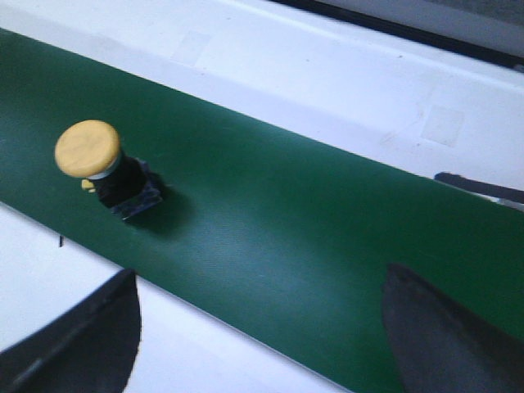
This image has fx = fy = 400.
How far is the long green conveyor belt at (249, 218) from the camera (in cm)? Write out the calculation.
True size ~ 14.3 cm
Opposite edges: (215, 315), (281, 129)
Size in pixels = sqrt((281 - 215)**2 + (315 - 129)**2) = 197 px
Depth = focal length * true size / size in pixels = 400 * 14.3 / 197 = 29.0 cm
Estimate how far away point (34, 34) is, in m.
0.493
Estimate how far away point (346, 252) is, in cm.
26.6
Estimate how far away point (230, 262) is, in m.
0.272
